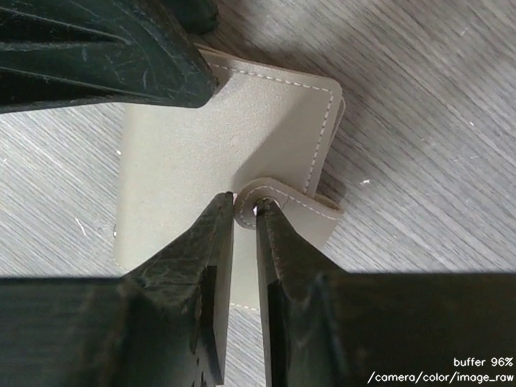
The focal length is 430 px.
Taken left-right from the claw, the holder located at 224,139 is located 0.006m left.
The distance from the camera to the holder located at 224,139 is 0.148m.
